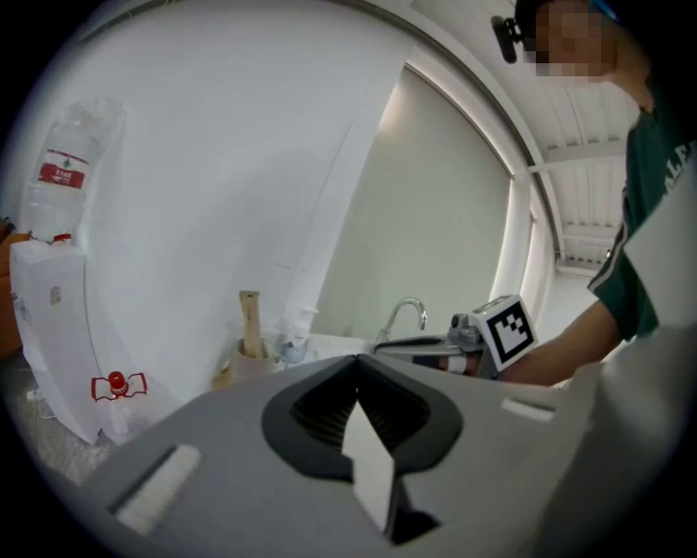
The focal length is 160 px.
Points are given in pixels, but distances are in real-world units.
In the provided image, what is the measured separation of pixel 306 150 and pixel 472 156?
127.0 centimetres

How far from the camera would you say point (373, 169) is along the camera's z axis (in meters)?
0.67

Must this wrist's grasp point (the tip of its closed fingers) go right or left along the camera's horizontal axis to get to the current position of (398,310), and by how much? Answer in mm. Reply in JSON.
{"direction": "right", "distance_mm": 155}

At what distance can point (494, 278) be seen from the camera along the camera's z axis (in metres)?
1.18

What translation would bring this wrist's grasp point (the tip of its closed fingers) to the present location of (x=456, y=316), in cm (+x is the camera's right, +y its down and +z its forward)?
(14.5, 0.5, 9.8)

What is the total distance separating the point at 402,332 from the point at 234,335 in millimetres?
781

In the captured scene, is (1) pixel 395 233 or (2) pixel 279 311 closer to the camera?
(2) pixel 279 311

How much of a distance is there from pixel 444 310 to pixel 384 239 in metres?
0.63

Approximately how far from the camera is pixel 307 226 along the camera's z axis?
467 millimetres

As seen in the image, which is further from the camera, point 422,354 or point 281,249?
point 281,249

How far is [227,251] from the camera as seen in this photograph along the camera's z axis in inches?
15.73

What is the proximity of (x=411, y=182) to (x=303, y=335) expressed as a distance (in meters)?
0.84

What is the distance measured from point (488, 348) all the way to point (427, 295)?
801 mm

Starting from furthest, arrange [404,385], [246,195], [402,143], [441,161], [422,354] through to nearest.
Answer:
[441,161] > [402,143] > [246,195] > [422,354] > [404,385]

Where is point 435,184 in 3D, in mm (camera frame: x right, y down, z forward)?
(481, -519, 800)

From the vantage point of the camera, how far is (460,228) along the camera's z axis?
912 mm

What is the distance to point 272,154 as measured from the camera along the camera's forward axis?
0.40 meters

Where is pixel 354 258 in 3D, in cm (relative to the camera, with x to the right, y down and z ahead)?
(1.8, -7.5, 69.9)

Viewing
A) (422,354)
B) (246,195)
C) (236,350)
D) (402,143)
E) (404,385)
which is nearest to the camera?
(404,385)

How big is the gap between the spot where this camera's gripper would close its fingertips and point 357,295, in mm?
617

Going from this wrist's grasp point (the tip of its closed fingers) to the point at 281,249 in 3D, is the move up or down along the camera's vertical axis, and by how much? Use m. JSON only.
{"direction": "up", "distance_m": 0.132}

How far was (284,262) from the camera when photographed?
1.508 ft

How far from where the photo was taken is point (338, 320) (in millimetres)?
711

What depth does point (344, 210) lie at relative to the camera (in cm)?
49.4

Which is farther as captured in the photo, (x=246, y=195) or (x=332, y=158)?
(x=332, y=158)

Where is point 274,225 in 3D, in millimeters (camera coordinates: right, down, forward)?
(-216, -147, 436)

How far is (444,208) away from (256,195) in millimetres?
947
